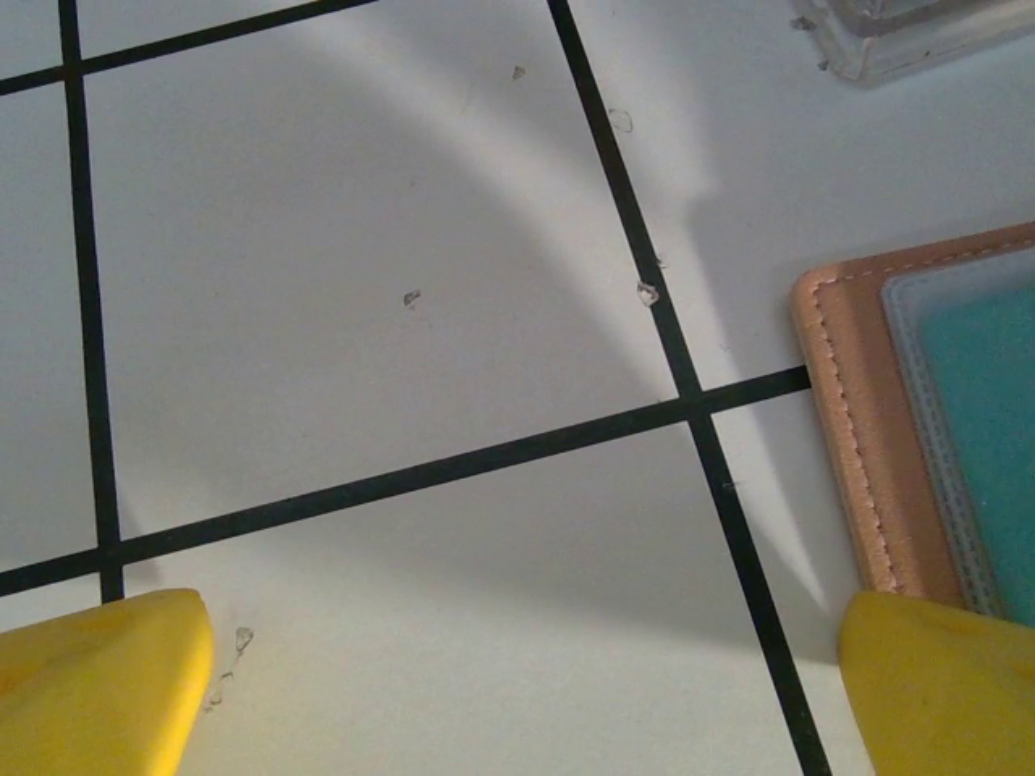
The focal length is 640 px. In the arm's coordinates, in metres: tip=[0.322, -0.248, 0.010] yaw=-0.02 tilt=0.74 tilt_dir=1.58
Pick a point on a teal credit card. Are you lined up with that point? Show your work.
Teal credit card: pixel (979, 343)
Spot straight below the gripper: (524, 622)
Error right in the image ≈ 0.071 m
Error up in the image ≈ 0.041 m
Image right, in the arm's axes = (cos(yaw), sin(yaw)) = (cos(-0.02), sin(-0.02)) = (1.000, -0.020)
Image up, in the arm's axes = (-sin(yaw), cos(yaw)) = (0.020, 1.000)
Move = error right · image right + error up · image up = 0.071 · (1.000, -0.020) + 0.041 · (0.020, 1.000) = (0.072, 0.040) m
Goal = tip + move = (0.322, -0.248) + (0.072, 0.040) = (0.394, -0.208) m
Distance to move = √(0.072² + 0.040²) = 0.082 m
Lined up (within 0.02 m)? 0.082 ≥ 0.02, so no
